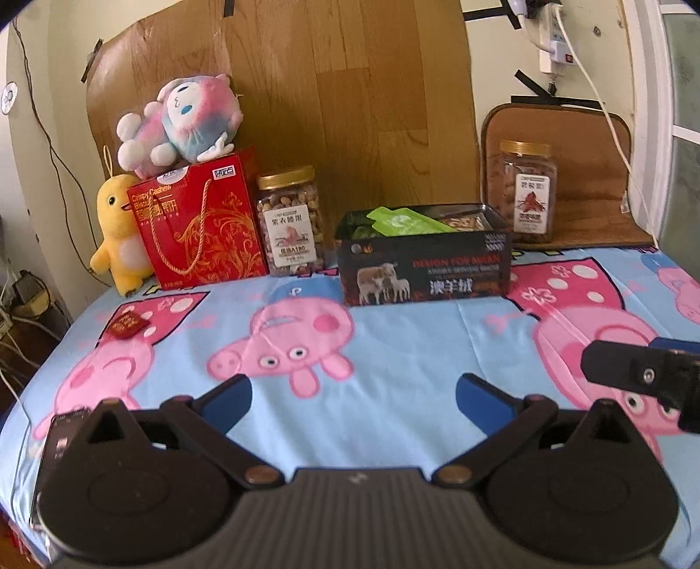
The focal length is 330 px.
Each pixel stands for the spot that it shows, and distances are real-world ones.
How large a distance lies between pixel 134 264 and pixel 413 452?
540 millimetres

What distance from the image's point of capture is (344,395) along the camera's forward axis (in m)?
0.268

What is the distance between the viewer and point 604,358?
97 mm

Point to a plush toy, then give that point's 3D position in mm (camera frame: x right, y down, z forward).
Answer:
(184, 123), at (-249, -255, 367)

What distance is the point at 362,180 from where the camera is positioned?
0.544m

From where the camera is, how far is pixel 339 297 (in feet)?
1.313

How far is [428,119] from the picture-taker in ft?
1.577

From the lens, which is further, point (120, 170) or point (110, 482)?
point (120, 170)

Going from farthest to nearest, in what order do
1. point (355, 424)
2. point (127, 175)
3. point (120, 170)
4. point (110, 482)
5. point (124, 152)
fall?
point (120, 170) > point (127, 175) > point (124, 152) > point (355, 424) > point (110, 482)

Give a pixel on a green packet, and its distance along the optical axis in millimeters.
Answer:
(405, 221), 399 millimeters

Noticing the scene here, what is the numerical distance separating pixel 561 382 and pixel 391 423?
0.505 feet

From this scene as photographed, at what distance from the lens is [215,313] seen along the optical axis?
1.324ft

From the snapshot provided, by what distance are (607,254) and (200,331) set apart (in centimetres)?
61.3

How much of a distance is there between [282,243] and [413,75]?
350mm

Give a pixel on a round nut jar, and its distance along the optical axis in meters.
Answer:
(291,226), 0.437 meters

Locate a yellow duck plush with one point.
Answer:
[116,232]

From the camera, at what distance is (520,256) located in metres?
0.442

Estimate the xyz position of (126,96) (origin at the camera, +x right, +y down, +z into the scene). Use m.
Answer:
(-0.446, -0.395, 0.411)

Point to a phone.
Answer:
(61,442)

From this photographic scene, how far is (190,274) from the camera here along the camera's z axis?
480 millimetres

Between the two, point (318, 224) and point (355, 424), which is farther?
point (318, 224)

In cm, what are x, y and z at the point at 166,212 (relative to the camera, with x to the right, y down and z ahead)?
(-29.2, -13.5, 42.1)

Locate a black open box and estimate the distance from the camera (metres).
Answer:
(423,267), 0.348 metres
